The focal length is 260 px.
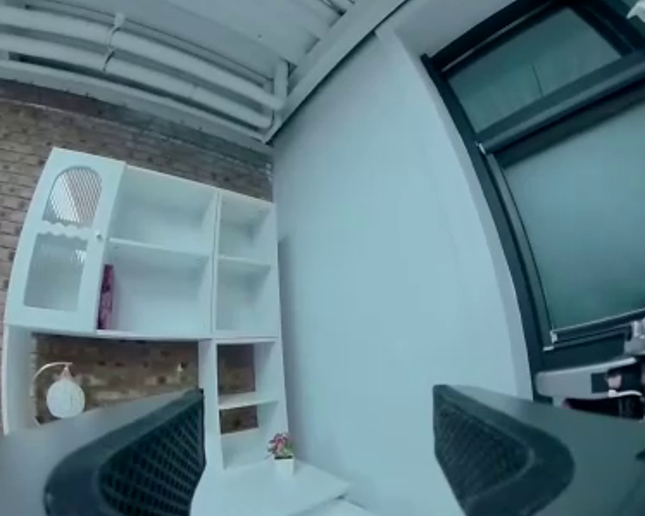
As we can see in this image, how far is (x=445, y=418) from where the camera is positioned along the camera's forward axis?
7.5cm

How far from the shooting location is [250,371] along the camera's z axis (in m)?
1.29

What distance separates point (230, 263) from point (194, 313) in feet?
0.98

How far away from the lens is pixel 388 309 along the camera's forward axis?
3.019 feet

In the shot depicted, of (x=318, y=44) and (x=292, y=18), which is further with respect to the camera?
(x=318, y=44)

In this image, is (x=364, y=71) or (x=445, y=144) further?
(x=364, y=71)

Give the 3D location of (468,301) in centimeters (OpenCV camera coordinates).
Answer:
(42.1, 12.5, 68.9)

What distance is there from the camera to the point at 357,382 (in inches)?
38.39

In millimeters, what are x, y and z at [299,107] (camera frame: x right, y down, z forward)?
(-168, -1073, 1701)

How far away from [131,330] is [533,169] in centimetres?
178.5

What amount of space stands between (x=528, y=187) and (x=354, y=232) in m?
0.75

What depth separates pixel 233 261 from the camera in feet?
3.60

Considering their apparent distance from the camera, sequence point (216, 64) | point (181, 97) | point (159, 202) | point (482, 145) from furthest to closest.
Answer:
1. point (216, 64)
2. point (181, 97)
3. point (159, 202)
4. point (482, 145)

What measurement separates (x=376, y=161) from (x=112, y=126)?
4.829ft

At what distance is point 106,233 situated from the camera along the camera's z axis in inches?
30.14

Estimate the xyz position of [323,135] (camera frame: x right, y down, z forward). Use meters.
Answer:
(0.004, -0.705, 1.411)

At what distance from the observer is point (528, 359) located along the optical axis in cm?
70.1

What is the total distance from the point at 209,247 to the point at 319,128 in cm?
95.6

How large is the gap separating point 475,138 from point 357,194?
0.56m

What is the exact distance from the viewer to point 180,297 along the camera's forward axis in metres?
1.11

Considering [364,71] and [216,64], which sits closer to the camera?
[364,71]

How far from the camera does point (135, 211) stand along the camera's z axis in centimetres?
108.0

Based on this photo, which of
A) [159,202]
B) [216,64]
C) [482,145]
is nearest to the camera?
[482,145]
